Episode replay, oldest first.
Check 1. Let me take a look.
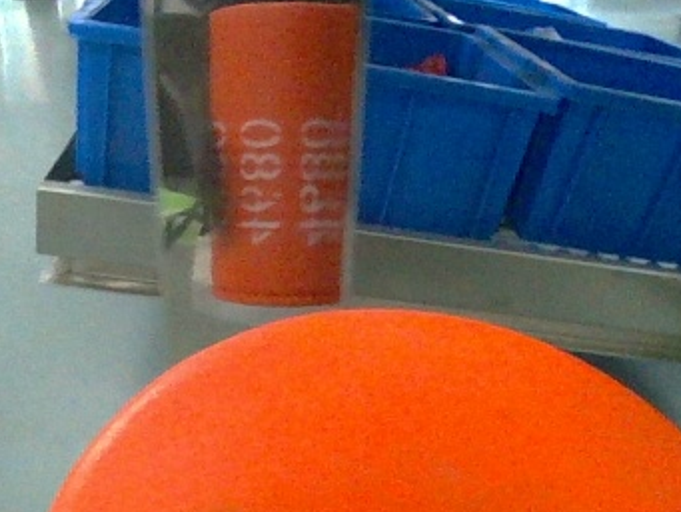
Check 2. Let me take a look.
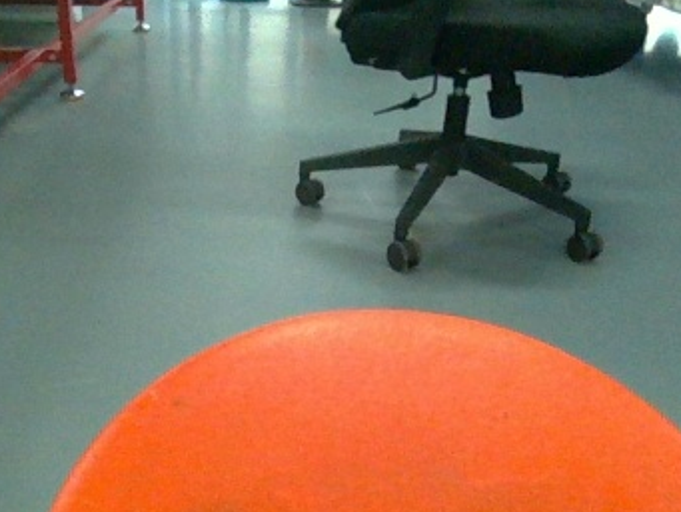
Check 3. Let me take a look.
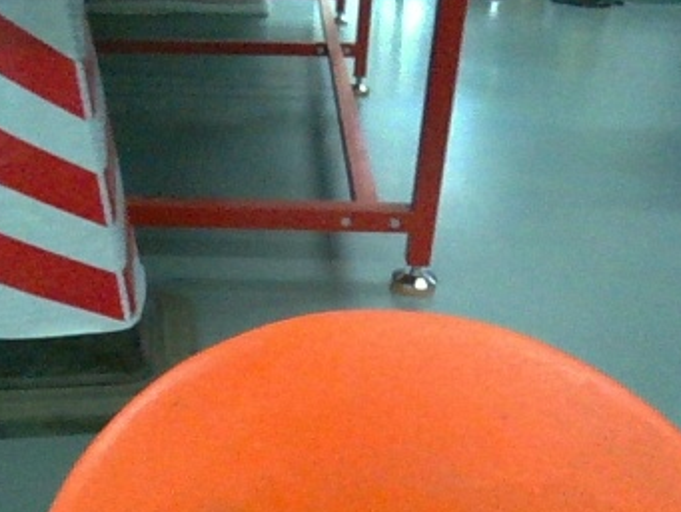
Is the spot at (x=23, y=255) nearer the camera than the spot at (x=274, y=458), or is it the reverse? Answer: The spot at (x=274, y=458).
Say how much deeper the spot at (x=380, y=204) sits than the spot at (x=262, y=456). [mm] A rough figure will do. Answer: Depth difference is 1304 millimetres.
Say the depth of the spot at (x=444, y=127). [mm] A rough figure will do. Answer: Somewhere near 1300 millimetres.
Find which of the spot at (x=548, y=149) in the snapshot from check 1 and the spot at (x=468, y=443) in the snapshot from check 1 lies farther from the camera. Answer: The spot at (x=548, y=149) in the snapshot from check 1 is more distant.
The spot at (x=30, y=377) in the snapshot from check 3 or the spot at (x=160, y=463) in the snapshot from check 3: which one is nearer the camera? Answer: I'd say the spot at (x=160, y=463) in the snapshot from check 3.
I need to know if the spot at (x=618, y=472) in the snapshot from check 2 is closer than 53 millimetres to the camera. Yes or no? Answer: No
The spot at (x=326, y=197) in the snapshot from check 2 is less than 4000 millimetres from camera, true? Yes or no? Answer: Yes
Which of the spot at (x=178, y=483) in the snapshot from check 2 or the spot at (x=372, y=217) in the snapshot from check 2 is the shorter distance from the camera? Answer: That would be the spot at (x=178, y=483) in the snapshot from check 2.
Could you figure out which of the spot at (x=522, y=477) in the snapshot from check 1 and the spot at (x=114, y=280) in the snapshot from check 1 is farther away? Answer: Probably the spot at (x=114, y=280) in the snapshot from check 1.
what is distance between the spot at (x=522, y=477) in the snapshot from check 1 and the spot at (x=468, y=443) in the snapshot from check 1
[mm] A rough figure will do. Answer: About 6 millimetres, straight-line.
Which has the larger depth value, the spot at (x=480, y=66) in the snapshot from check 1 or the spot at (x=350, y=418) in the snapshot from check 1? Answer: The spot at (x=480, y=66) in the snapshot from check 1 is further.
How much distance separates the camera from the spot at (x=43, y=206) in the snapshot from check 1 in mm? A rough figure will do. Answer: About 777 millimetres from the camera.
